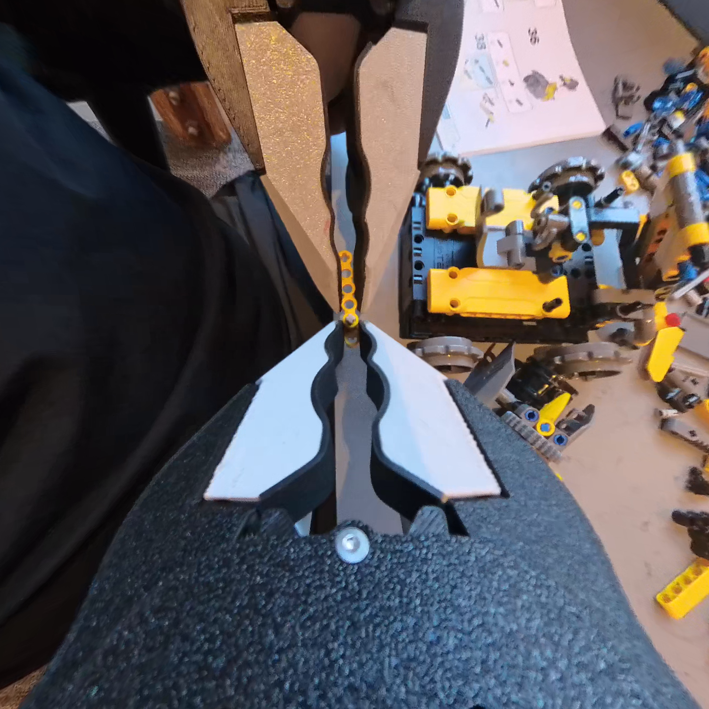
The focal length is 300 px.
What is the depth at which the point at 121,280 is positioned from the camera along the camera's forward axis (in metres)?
0.137

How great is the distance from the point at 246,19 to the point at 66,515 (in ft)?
0.644

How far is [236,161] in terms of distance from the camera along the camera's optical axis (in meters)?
0.997

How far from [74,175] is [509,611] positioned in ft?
0.700

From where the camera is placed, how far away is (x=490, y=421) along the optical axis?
82 millimetres

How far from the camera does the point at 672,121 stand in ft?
0.717

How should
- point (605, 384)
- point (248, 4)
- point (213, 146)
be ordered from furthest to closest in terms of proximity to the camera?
point (213, 146) > point (605, 384) > point (248, 4)

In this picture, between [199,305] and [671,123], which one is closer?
[199,305]

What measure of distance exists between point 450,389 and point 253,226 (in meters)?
0.279

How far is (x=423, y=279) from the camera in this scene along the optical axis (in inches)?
6.39

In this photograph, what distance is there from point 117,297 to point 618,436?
282mm

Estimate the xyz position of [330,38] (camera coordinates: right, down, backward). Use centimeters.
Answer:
(-0.9, -12.0, -11.3)

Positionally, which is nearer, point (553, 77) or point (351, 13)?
point (351, 13)

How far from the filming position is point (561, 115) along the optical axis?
0.224m

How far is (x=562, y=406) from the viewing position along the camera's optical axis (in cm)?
13.6

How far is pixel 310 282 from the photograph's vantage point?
11.02 inches

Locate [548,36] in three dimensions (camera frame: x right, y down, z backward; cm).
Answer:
(15.3, -25.1, -23.5)

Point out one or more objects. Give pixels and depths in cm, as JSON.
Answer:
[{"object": "small grey pin", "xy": [350, 317], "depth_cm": 13.6}, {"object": "open instruction booklet", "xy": [517, 76], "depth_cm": 22.9}]
